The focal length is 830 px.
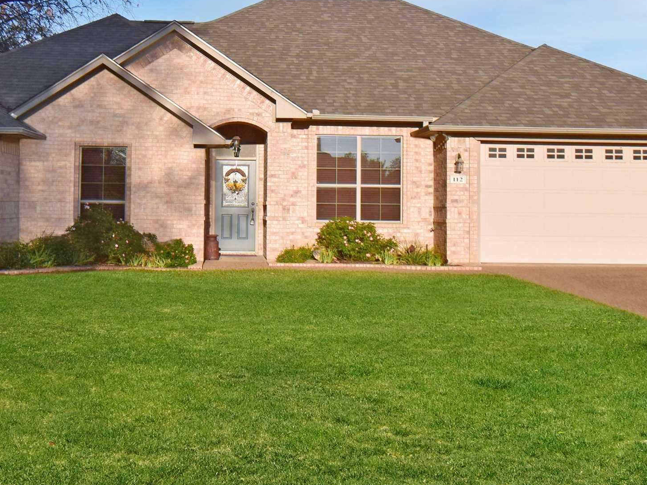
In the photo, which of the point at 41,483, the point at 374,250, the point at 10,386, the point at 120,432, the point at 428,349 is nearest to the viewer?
the point at 41,483

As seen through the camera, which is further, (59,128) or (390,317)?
(59,128)

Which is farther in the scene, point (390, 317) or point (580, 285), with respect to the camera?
point (580, 285)

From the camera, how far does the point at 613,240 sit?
62.6 ft

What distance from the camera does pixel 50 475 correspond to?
4.94 metres

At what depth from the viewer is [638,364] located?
27.5ft

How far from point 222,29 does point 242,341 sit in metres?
14.9

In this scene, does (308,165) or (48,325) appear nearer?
(48,325)

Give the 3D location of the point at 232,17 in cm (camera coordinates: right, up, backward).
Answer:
(-255, 628, -2262)

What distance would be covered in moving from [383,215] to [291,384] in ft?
39.5

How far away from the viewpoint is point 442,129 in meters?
17.7

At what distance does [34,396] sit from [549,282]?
1071 cm

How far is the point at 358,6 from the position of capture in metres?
23.9

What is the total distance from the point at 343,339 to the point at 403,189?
10126 millimetres

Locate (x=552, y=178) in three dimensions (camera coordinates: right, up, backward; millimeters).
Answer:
(5089, 1447, -18865)

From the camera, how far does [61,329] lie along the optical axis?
9.35m

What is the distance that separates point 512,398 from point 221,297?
615 centimetres

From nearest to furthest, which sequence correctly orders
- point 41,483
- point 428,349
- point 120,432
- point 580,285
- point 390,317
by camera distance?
point 41,483, point 120,432, point 428,349, point 390,317, point 580,285

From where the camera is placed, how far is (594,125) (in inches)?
724

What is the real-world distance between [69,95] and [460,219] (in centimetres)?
868

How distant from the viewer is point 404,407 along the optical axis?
261 inches

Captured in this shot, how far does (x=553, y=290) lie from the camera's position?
13905 millimetres

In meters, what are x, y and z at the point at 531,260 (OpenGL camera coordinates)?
(4.59, -0.37, -18.90)
